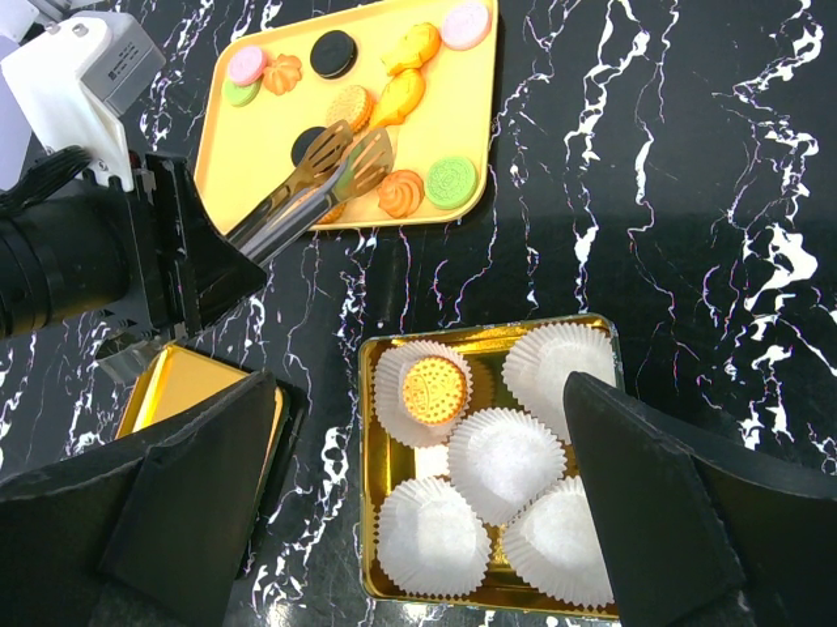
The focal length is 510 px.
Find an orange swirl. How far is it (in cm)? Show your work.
Position in the image: (399, 192)
Opposite edges: (400, 170), (400, 217)
Apparent size = 217 - 170 = 47 px
True size ≈ 3.9 cm
Depth = focal length × true size / apparent size = 510 × 3.9 / 47 = 42.3 cm
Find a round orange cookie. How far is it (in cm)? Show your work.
Position in the image: (434, 391)
Opposite edges: (434, 357), (434, 423)
Apparent size = 423 - 357 = 66 px
True size ≈ 4.8 cm
Depth = focal length × true size / apparent size = 510 × 4.8 / 66 = 37.1 cm
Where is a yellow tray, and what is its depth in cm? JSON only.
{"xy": [249, 140], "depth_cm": 51.3}
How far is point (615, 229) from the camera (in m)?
0.36
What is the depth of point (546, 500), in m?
0.31
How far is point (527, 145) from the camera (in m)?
0.40
